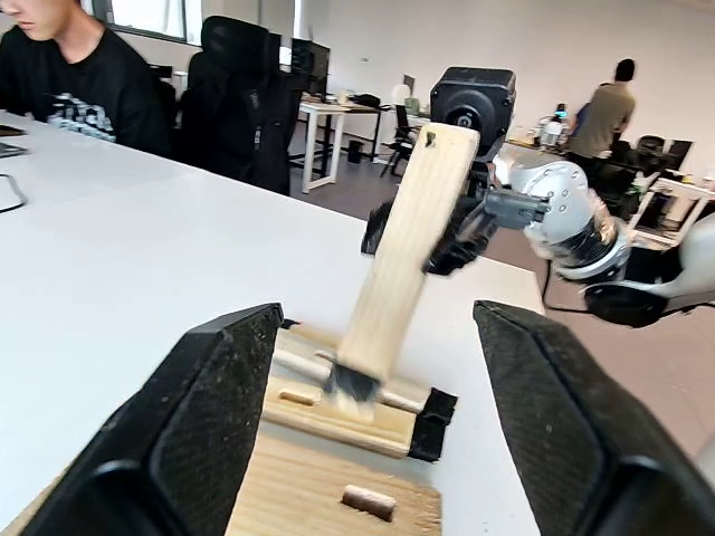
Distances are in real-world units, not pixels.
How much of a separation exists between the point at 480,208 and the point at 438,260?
0.163ft

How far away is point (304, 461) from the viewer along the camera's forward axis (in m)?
0.236

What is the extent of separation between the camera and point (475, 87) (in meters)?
0.180

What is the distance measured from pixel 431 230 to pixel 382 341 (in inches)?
2.56

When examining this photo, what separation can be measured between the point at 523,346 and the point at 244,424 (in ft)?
0.206

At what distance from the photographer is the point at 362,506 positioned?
0.217m

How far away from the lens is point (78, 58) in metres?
0.827

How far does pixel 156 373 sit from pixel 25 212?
613 millimetres

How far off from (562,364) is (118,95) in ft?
3.770

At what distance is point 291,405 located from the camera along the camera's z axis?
0.269 m

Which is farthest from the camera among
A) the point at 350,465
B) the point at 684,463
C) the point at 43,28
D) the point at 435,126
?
the point at 43,28

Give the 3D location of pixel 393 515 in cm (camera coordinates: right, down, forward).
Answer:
(1.7, 14.4, 21.6)

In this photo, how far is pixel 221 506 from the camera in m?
0.065

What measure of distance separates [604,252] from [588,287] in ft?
0.133

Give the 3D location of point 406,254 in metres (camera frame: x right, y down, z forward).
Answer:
(0.021, -0.018, 0.175)

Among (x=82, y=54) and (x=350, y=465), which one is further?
(x=82, y=54)

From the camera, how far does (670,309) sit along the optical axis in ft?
1.051

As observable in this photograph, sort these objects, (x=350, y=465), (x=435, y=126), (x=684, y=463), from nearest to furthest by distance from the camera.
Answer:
(x=684, y=463) → (x=435, y=126) → (x=350, y=465)

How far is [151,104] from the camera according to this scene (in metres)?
0.885

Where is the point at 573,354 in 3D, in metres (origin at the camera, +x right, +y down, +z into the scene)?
(0.039, 0.012, 0.063)

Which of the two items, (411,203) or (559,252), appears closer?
(411,203)

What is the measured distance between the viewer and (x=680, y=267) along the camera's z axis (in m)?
0.306

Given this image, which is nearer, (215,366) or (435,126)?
(215,366)
